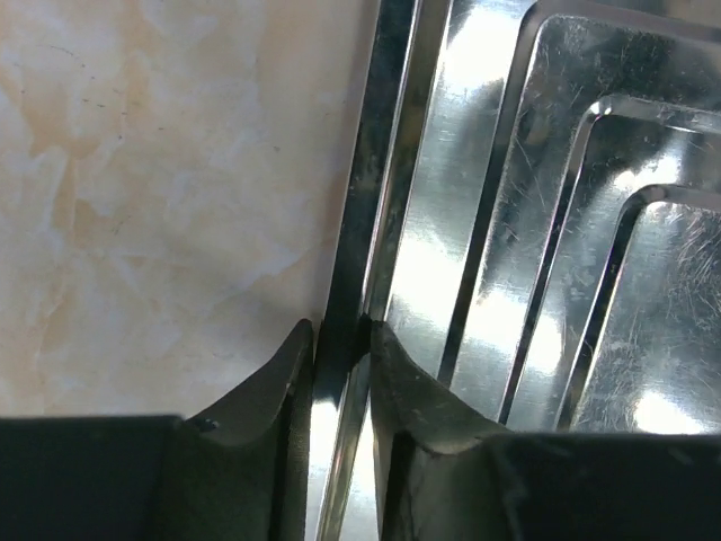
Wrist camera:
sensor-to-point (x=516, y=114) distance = 14.1 cm
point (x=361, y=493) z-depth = 16.4 cm
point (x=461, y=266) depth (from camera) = 15.1 cm
